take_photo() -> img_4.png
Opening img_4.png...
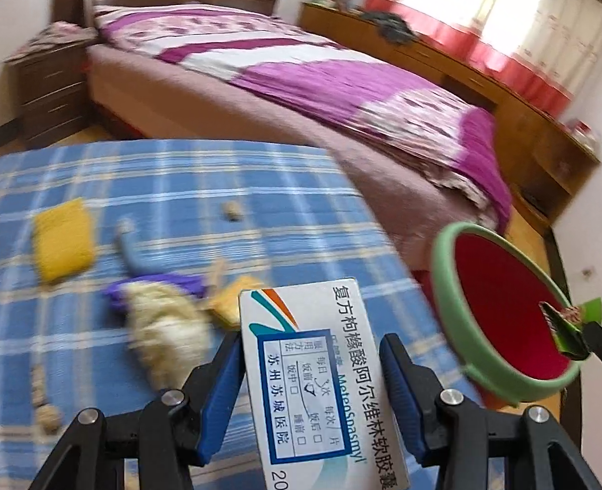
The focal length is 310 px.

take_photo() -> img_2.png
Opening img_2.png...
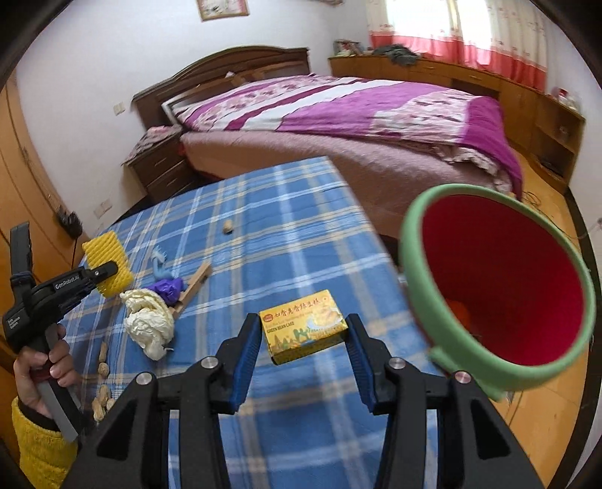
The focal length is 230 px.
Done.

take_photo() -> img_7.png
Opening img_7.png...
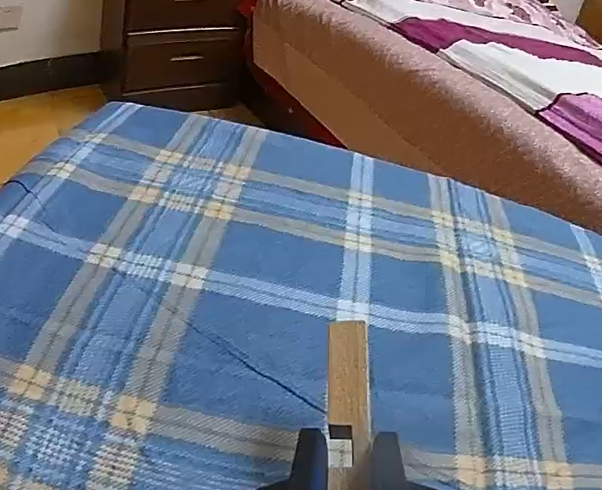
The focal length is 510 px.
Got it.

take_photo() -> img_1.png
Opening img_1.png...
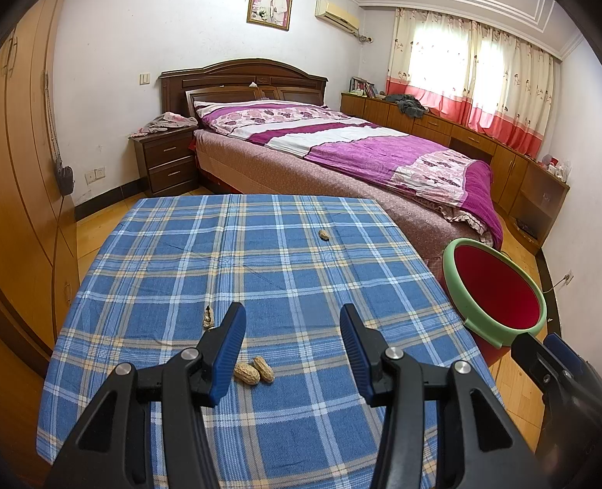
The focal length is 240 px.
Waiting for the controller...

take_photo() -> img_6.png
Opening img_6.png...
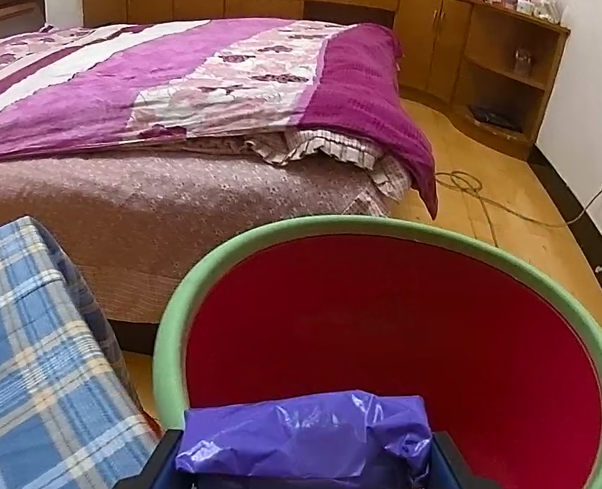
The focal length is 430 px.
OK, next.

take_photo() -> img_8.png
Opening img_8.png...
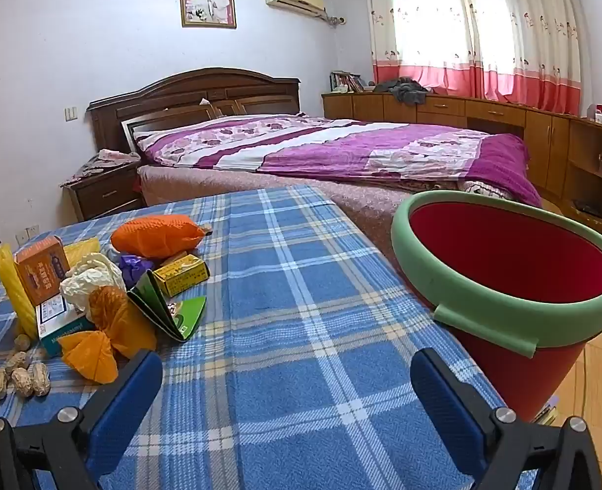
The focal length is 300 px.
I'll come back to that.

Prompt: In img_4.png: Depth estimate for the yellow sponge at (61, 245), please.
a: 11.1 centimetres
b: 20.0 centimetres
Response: b

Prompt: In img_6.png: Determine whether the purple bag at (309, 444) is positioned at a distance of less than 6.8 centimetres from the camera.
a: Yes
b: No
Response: b

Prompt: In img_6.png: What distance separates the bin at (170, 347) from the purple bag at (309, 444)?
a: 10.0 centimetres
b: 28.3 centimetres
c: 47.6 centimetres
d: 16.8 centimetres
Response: a

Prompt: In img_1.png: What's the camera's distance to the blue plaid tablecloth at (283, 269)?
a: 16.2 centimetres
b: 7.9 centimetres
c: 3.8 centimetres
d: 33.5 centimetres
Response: d

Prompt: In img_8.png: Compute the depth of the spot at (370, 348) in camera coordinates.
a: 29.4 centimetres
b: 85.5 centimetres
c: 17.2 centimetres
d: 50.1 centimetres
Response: c

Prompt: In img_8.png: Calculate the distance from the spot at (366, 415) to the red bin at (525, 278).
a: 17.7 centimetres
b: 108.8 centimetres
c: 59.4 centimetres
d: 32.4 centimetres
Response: d

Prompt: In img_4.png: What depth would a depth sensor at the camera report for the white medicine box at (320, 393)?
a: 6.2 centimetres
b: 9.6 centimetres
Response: b

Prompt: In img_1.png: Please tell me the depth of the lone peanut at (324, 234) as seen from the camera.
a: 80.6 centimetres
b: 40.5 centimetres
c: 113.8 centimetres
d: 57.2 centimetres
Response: b

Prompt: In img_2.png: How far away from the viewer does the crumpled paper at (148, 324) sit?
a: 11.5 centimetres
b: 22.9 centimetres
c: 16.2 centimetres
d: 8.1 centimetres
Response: c

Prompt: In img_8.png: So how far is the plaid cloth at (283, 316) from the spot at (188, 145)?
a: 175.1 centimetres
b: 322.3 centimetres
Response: a

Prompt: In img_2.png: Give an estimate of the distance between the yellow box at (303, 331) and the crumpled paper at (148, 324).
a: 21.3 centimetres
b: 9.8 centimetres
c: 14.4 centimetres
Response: c

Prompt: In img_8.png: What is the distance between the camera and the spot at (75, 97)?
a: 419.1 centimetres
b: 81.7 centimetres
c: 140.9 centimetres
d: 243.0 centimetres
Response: c

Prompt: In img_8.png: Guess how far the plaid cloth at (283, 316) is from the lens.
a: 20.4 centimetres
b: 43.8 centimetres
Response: a

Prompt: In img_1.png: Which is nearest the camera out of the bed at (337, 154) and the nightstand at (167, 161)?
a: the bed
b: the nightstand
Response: a

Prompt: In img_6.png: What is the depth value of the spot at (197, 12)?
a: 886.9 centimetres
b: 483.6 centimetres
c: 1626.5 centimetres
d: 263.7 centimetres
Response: d

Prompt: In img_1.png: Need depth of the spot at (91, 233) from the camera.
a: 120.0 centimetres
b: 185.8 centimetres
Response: a

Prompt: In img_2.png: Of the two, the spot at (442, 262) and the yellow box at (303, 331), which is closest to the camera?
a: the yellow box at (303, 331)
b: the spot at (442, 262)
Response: a

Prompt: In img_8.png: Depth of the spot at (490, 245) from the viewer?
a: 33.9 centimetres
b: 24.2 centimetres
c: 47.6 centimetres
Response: a

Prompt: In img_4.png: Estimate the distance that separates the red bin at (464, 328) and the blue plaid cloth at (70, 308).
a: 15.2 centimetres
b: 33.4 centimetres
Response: b

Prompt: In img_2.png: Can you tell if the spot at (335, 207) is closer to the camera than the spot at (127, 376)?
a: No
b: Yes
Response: a

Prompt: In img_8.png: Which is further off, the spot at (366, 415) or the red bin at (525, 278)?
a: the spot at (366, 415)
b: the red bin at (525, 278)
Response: b

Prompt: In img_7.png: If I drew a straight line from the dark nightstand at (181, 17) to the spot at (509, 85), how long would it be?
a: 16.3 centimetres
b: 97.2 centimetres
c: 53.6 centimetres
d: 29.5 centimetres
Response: b

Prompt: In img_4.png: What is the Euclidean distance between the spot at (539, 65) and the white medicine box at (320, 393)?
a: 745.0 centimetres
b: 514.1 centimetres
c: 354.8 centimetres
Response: c

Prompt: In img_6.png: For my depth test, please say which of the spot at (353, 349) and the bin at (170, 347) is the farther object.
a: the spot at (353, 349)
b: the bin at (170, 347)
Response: a

